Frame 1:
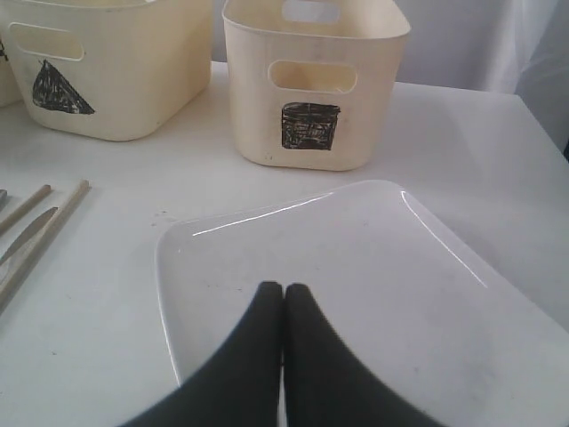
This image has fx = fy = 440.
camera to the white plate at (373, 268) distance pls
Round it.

35 centimetres

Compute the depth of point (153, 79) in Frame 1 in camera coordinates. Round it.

48 centimetres

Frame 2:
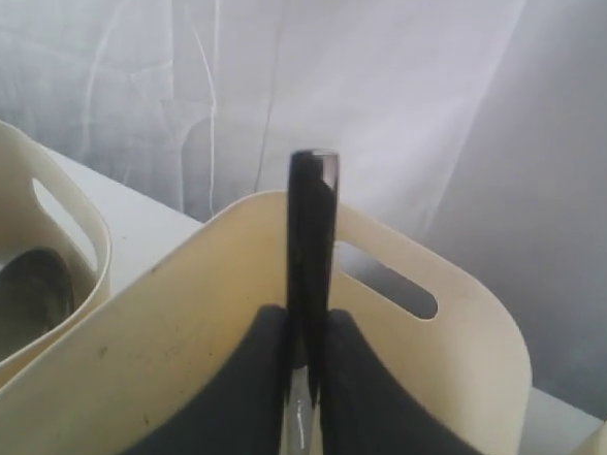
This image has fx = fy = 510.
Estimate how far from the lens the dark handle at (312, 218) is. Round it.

10 centimetres

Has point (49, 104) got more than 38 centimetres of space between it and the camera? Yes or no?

yes

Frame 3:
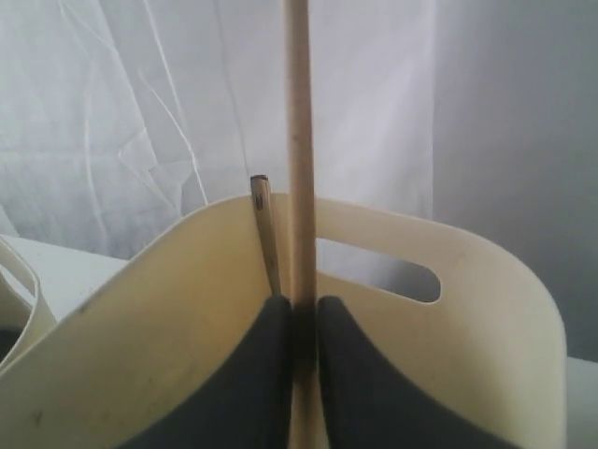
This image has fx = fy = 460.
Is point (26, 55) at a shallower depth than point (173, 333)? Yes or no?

no

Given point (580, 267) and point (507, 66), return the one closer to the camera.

point (507, 66)

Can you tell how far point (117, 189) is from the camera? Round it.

51 centimetres

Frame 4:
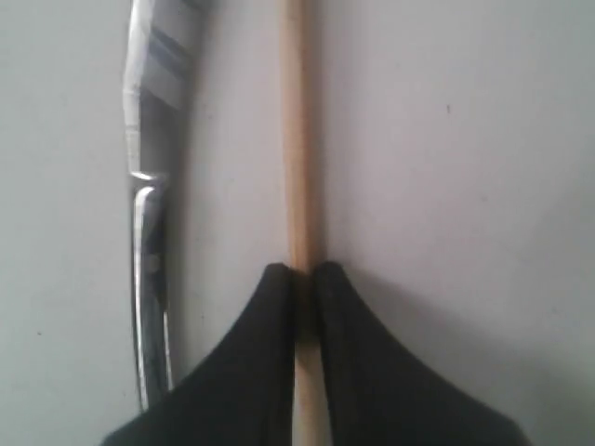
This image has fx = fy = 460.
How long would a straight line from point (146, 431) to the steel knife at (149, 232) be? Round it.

6 centimetres

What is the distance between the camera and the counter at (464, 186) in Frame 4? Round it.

12 centimetres

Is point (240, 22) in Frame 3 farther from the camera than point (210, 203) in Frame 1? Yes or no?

no

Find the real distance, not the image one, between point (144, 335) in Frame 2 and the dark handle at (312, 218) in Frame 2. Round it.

20 centimetres

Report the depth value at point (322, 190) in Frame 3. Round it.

37 centimetres

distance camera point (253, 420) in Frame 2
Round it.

8 centimetres

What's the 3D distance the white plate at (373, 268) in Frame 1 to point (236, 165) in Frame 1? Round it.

20 centimetres

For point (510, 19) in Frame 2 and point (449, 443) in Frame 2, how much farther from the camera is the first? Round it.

23 centimetres

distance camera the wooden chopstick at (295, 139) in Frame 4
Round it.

11 centimetres

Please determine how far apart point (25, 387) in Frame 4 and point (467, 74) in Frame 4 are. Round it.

14 centimetres

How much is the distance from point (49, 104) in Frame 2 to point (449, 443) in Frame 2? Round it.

62 centimetres

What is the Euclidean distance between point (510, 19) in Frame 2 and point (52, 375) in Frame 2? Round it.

30 centimetres

